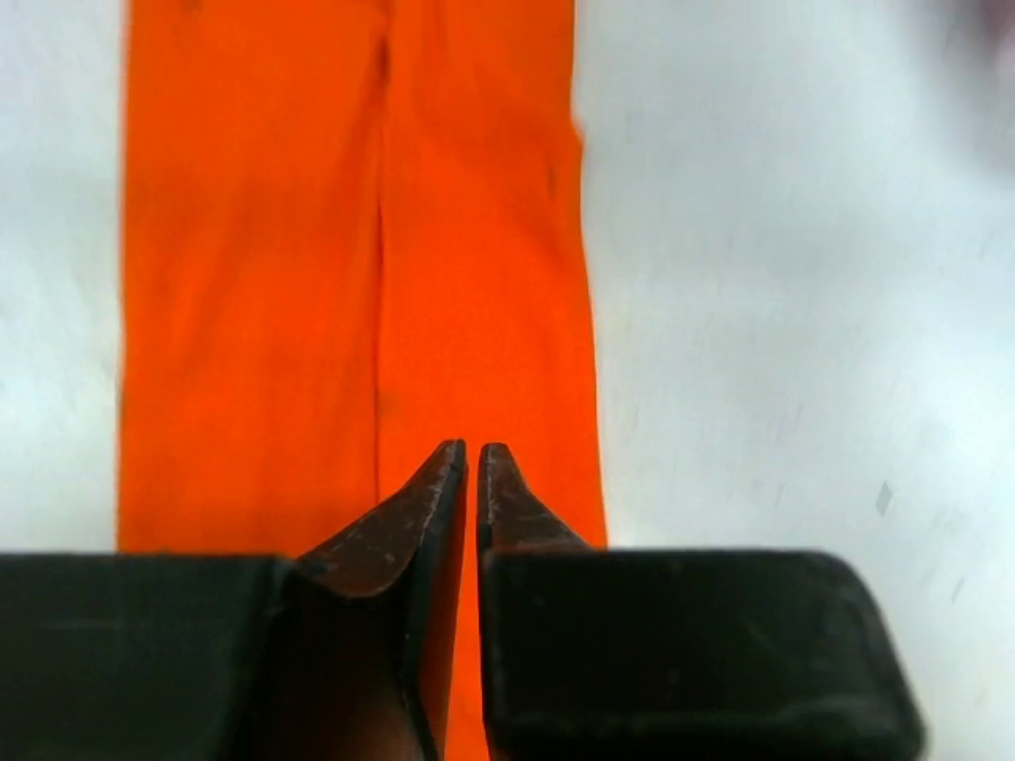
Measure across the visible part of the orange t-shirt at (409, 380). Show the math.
True size: about 20.8 cm
Opposite edges: (122, 380), (595, 380)
Size in pixels = 595 - 122 = 473 px
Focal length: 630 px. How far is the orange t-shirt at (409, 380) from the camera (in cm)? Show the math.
Distance = focal length * true size / size in pixels = 630 * 20.8 / 473 = 27.7 cm
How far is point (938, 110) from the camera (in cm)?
35.9
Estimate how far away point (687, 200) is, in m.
0.321
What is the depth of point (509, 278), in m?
0.293
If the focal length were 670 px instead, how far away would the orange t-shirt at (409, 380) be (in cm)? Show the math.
Distance = focal length * true size / size in pixels = 670 * 20.8 / 473 = 29.5 cm
